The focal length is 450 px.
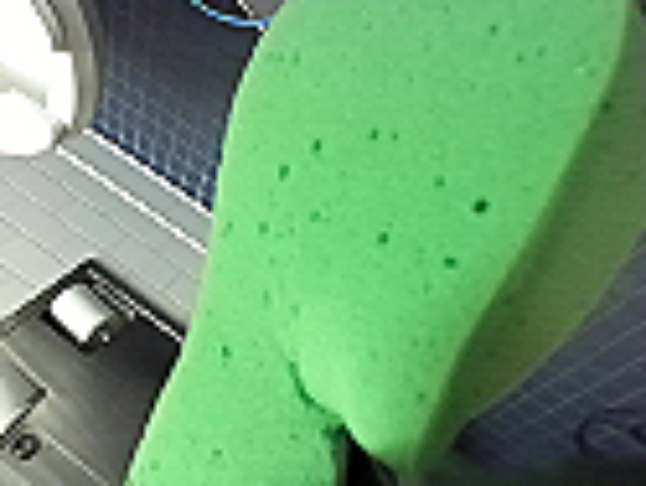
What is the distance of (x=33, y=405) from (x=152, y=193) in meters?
0.56

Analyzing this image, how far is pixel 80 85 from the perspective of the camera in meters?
0.55

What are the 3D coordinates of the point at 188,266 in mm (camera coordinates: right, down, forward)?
(-308, 54, 1018)

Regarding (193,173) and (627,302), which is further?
(193,173)

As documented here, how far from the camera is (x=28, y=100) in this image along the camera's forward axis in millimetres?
585

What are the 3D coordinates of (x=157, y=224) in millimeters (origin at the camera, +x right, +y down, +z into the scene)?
(-398, -43, 1066)

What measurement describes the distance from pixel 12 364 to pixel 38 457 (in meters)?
0.18

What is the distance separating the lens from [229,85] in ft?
2.96

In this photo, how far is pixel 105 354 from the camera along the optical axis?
83.1cm

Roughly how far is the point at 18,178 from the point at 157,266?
1.351 ft

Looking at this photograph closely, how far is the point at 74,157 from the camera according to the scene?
3.651 feet

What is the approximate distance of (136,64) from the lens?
98.0cm

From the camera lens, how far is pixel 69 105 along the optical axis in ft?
1.85

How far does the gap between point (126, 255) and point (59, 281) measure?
149 millimetres

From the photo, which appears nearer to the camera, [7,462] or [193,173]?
[7,462]

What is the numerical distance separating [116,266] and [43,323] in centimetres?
18.6

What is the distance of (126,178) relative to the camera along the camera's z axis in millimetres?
1121

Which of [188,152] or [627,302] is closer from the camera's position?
[627,302]

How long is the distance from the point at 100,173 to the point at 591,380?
115.3 cm

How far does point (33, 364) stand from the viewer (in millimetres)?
781

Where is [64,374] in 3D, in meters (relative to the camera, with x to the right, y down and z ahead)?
(-0.467, 0.239, 0.786)
